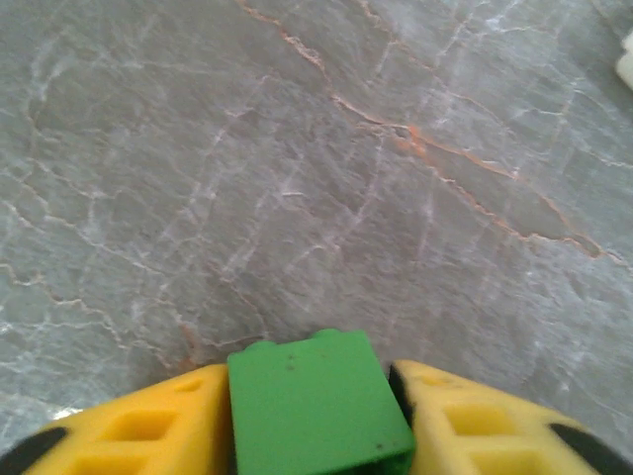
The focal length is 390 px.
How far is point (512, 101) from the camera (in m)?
0.128
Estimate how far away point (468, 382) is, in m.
0.078
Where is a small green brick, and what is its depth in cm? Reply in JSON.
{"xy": [315, 410], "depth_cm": 7.6}
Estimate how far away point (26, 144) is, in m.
0.094
